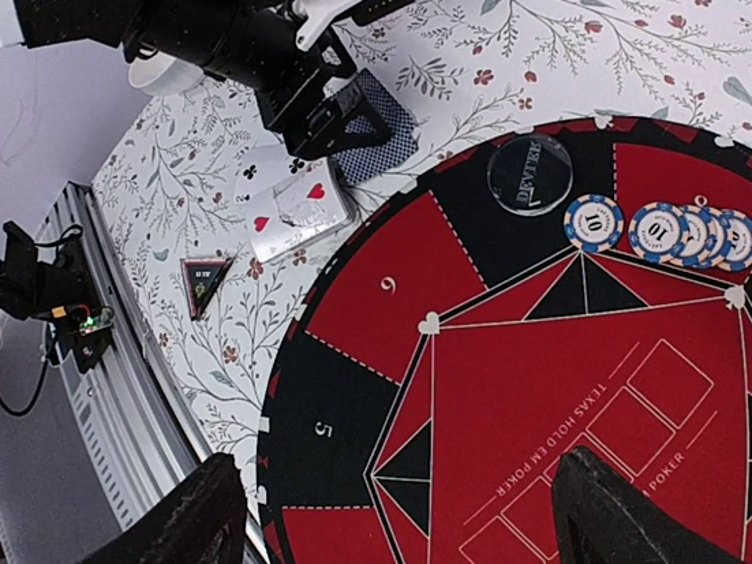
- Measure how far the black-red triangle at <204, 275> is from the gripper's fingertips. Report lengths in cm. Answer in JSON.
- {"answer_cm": 35.5}
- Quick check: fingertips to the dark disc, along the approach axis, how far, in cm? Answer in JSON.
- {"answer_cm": 23.8}
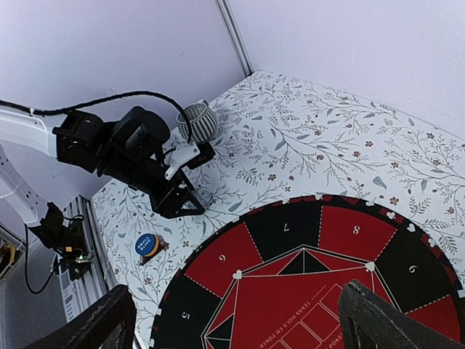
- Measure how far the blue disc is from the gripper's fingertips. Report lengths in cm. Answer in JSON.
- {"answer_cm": 41.1}
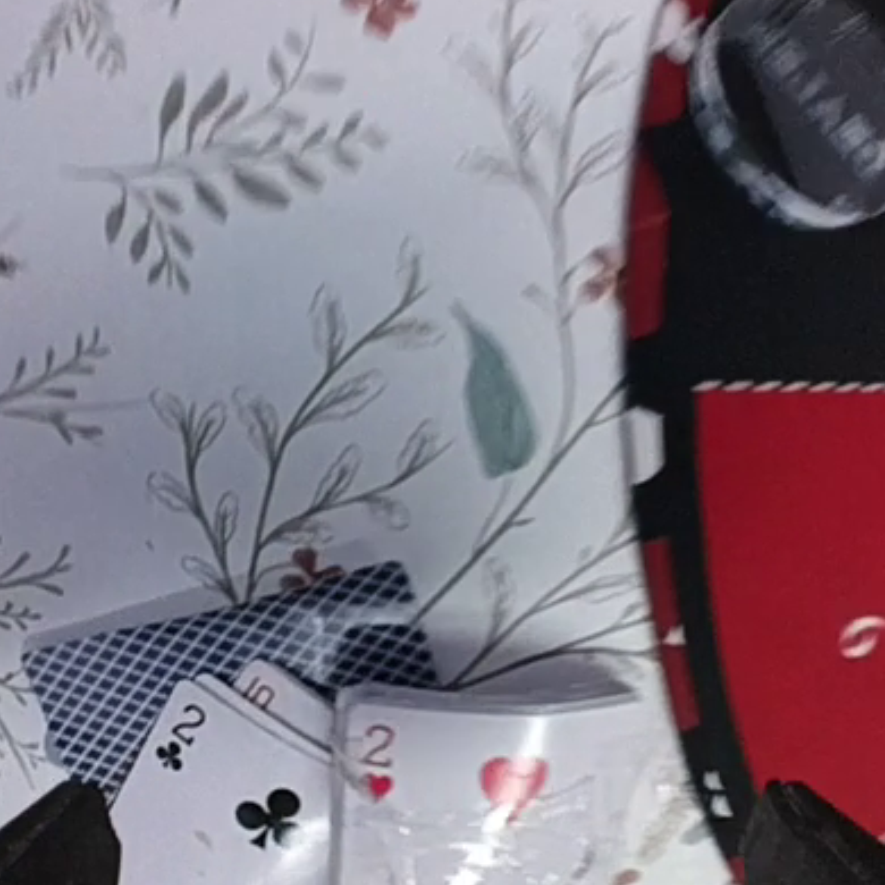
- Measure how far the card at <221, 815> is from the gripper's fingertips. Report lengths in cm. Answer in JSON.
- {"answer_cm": 7.4}
